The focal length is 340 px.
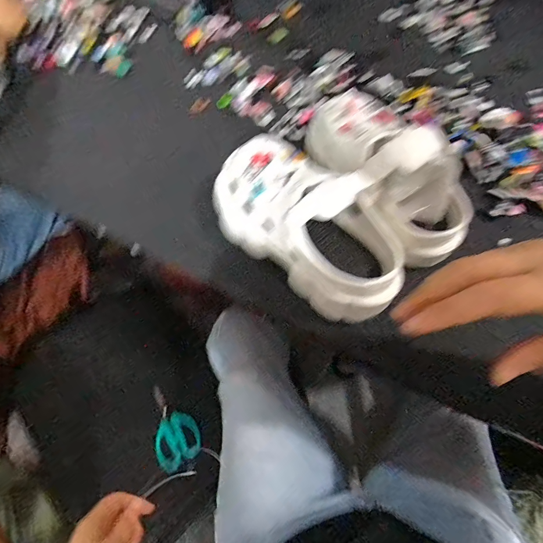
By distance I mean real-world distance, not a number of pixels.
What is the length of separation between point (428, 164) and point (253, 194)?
0.191 metres

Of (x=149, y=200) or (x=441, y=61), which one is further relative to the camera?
(x=149, y=200)

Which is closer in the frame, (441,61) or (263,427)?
(263,427)

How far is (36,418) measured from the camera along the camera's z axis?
757 millimetres

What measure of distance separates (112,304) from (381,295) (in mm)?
731

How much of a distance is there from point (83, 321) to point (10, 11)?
2.062 ft

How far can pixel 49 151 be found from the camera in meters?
0.756

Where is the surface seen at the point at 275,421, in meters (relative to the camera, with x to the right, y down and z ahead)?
(0.006, 0.233, 0.519)

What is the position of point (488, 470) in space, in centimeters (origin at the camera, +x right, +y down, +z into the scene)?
(31.1, 28.5, 48.0)

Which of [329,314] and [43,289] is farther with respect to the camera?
[43,289]

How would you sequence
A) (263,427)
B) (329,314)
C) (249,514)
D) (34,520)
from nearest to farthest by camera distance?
1. (329,314)
2. (249,514)
3. (263,427)
4. (34,520)

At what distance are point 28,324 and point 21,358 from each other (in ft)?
0.248

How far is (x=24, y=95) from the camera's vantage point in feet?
2.238

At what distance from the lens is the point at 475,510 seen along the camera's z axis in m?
0.437

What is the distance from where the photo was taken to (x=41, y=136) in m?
0.737

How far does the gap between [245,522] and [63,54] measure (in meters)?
0.875

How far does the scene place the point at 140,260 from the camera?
2.860 ft

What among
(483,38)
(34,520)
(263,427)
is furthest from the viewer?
(34,520)

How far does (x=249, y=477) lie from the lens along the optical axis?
1.578 ft

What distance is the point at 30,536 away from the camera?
66.7cm

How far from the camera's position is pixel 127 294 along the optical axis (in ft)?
2.856

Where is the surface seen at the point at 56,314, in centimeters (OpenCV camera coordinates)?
(-51.4, 10.2, 80.2)

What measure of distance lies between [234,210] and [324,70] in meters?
0.358
